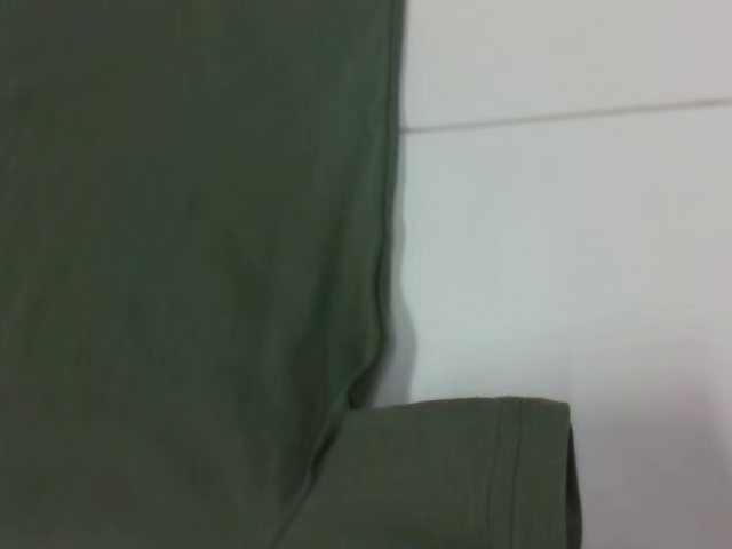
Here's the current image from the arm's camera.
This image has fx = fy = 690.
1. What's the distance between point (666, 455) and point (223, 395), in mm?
approx. 178 millimeters
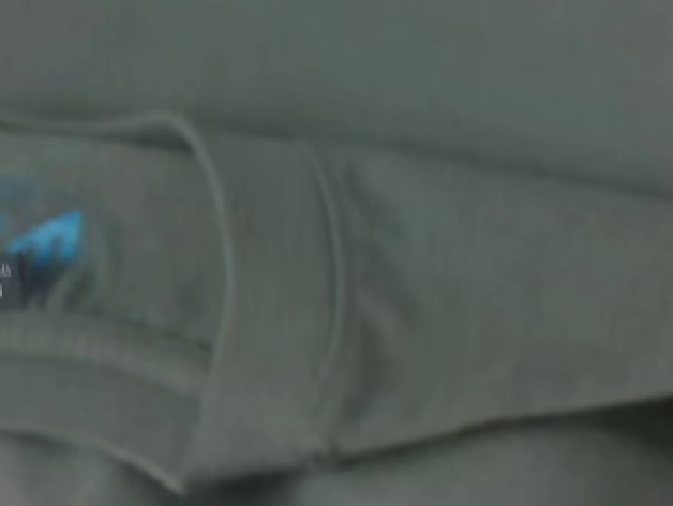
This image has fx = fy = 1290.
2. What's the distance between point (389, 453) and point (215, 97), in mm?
approx. 95 millimeters
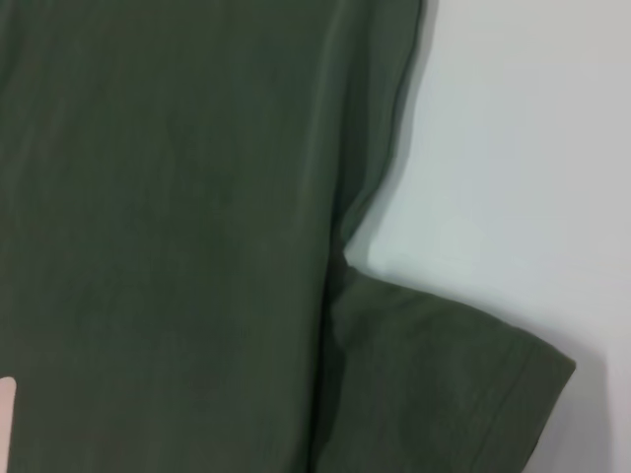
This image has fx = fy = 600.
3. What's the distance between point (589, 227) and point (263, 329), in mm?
approx. 122 millimeters
